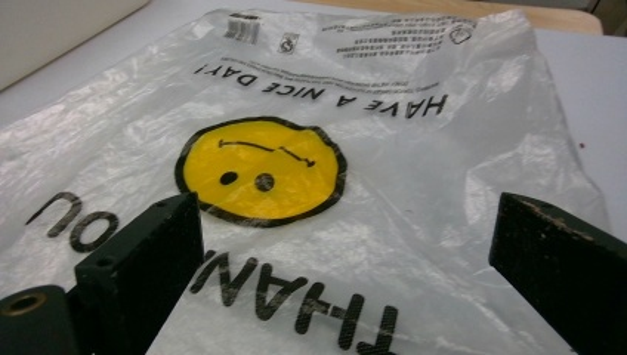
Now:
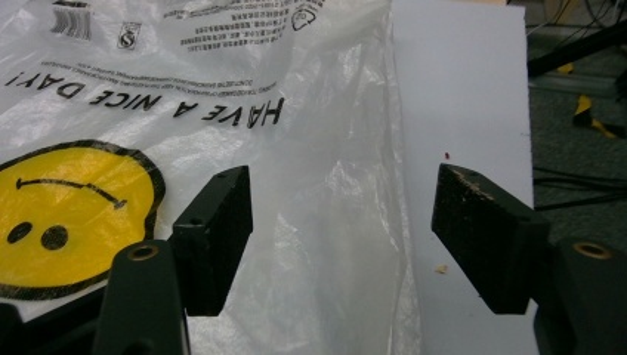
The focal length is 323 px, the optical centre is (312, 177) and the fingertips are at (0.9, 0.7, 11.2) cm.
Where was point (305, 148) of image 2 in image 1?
[471, 134]
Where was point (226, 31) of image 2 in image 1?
[384, 43]
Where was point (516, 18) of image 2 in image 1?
[624, 45]
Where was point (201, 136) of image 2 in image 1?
[365, 121]
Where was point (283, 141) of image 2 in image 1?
[446, 128]
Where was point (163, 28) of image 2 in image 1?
[320, 39]
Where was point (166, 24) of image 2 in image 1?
[324, 36]
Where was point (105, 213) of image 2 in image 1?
[298, 169]
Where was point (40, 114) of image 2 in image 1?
[226, 95]
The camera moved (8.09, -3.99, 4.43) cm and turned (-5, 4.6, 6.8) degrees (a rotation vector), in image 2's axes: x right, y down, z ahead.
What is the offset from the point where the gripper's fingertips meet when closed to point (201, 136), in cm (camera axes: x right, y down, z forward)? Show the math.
Same point in image 1: (365, 121)
Lens distortion: small
Corrected for the turn = (365, 121) rotated by (5, -4.6, -6.8) degrees = (331, 88)
Parallax in x = 331 - 201 = 130 px
Pixels from centre = 331 - 312 = 19 px
Depth = (focal length * move right - pixels from centre * move ahead) / parallax = (323 * 8.09 - 19 * 4.43) / 130 = (2613.07 - 84.17) / 130 = 2528.9 / 130 = 19.5 cm
Right of the camera = (x - centre x) * depth / focal length = (201 - 312) * 19.5 / 323 = -6.7 cm
Down from the camera = (y - centre y) * depth / focal length = (136 - 177) * 19.5 / 323 = -2.5 cm
From the fingertips = (right, down, depth) - fingertips = (-6.7, -2.5, 19.5) - (0.9, 0.7, 11.2) = (-7.6, -3.2, 8.3) cm
Is that point where the fingertips would close? no
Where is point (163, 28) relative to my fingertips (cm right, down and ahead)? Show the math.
Same point in image 1: (320, 39)
Lens distortion: small
Corrected for the turn = (320, 39) rotated by (5, -4.6, -6.8) degrees = (275, 5)
Parallax in x = 275 - 163 = 112 px
Pixels from centre = 275 - 312 = -37 px
Depth = (focal length * move right - pixels from centre * move ahead) / parallax = (323 * 8.09 - (-37) * 4.43) / 112 = (2613.07 - (-163.91)) / 112 = 2776.98 / 112 = 24.8 cm
Right of the camera ≈ -11.6 cm
Down from the camera ≈ -11.5 cm
From the fingertips = (right, down, depth) - fingertips = (-11.6, -11.5, 24.8) - (0.9, 0.7, 11.2) = (-12.5, -12.2, 13.6) cm
Is that point where the fingertips would close? no
